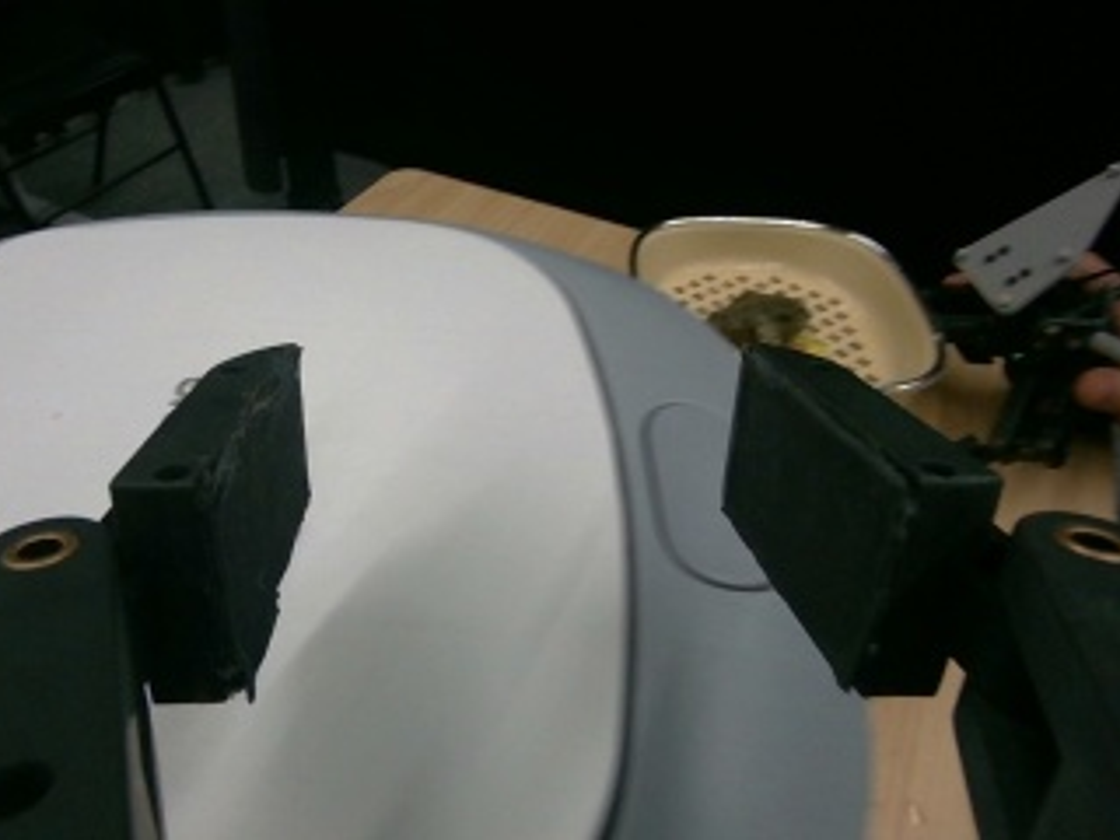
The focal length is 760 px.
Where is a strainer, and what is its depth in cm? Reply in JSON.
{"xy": [708, 257], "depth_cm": 43.1}
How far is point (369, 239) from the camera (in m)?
0.198
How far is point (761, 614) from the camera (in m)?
0.117
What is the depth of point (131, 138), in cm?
213.6
